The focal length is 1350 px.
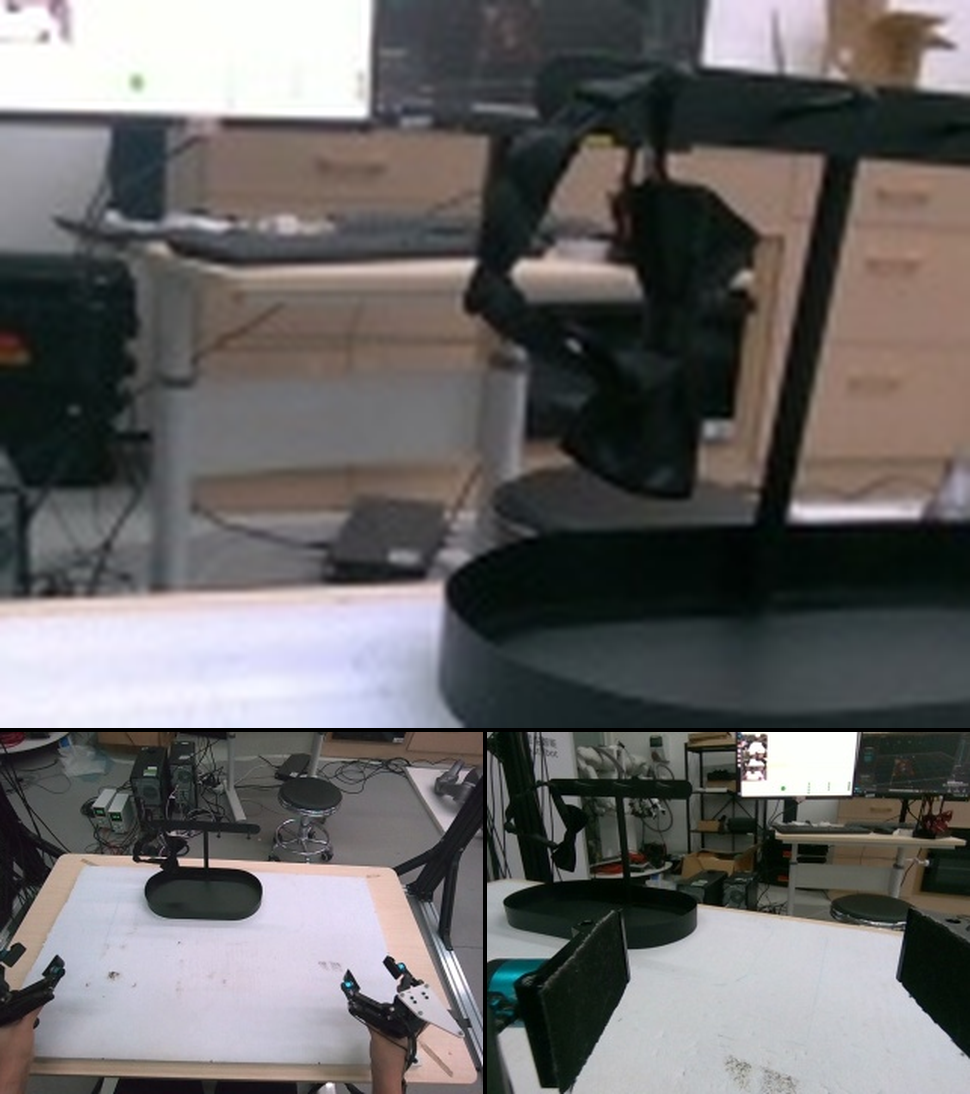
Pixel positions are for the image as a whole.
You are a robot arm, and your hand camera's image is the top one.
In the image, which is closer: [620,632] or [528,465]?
[620,632]

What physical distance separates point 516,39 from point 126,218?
0.64 meters

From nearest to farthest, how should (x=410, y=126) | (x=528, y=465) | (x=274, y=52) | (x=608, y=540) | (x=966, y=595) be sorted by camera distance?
(x=608, y=540) < (x=966, y=595) < (x=274, y=52) < (x=410, y=126) < (x=528, y=465)

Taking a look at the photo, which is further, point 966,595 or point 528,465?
point 528,465

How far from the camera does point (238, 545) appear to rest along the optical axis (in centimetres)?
255.9

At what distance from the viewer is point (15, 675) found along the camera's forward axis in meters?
0.40

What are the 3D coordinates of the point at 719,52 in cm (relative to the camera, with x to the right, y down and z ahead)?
(55.6, -74.4, 337.7)

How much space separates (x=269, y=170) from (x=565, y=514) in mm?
1385

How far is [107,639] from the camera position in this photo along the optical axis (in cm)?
43.7

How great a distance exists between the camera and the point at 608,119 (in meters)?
0.43

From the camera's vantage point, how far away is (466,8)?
2023 mm

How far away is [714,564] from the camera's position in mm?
512

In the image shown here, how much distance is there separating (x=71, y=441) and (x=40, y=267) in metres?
0.36

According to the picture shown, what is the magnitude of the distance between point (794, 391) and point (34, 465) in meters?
2.52

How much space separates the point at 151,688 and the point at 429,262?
1348 millimetres

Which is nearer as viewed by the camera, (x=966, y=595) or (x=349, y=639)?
(x=349, y=639)

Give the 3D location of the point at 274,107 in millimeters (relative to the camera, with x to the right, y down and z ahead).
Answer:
(-288, -345, 1845)

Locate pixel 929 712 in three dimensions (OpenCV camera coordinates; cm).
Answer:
(12.0, 9.5, 36.8)

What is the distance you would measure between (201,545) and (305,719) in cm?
222.2

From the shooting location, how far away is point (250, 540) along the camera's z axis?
102.16 inches

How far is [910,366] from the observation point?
10.773 ft

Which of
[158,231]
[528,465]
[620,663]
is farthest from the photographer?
[528,465]

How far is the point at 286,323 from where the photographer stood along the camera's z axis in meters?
2.67
